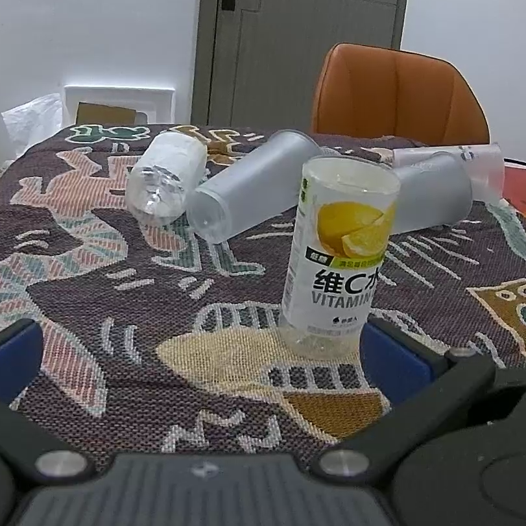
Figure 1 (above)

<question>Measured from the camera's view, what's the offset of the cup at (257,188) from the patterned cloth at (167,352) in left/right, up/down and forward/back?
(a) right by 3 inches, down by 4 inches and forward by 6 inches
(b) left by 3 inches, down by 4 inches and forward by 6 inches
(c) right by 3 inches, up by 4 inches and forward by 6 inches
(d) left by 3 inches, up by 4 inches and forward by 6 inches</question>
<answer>c</answer>
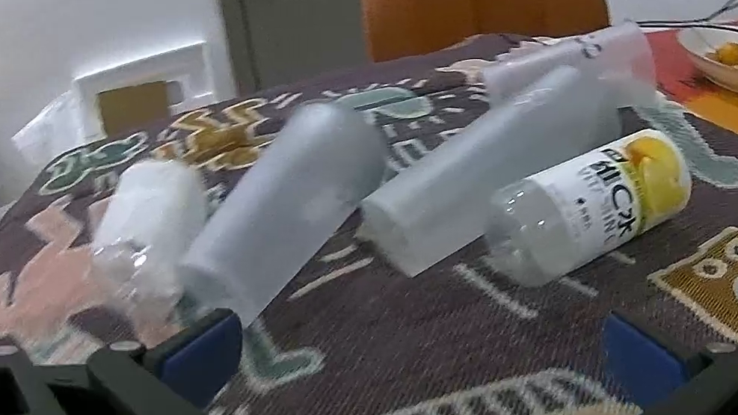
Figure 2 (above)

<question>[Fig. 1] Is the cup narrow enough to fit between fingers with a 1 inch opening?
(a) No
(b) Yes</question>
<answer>a</answer>
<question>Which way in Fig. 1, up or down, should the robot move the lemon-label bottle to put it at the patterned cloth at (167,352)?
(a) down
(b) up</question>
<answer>a</answer>
